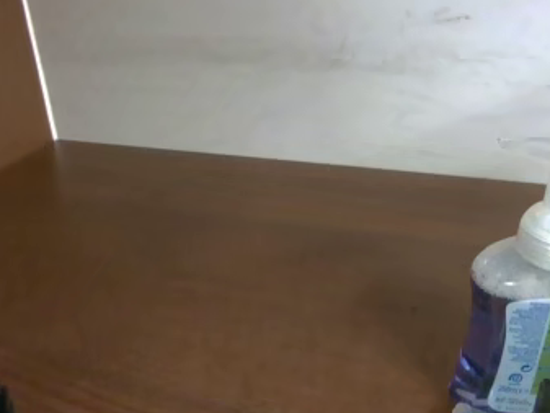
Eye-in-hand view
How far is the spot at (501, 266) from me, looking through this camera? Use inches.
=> around 10.3 inches
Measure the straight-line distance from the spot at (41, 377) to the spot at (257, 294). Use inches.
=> around 6.5 inches
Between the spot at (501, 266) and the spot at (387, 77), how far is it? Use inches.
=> around 14.6 inches
